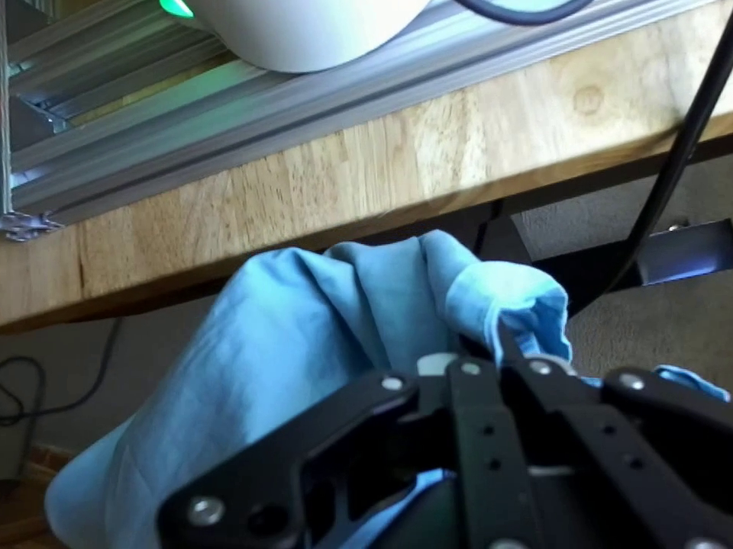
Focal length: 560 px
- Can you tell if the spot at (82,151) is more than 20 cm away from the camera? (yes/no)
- yes
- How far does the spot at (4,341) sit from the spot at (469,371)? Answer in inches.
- Around 64.2 in, point to point.
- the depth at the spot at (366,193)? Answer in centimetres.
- 30.5 cm.
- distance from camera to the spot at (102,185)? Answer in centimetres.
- The camera is 33.5 cm from the spot at (102,185).
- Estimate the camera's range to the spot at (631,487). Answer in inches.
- It's roughly 3.2 in from the lens.
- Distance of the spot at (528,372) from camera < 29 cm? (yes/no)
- yes
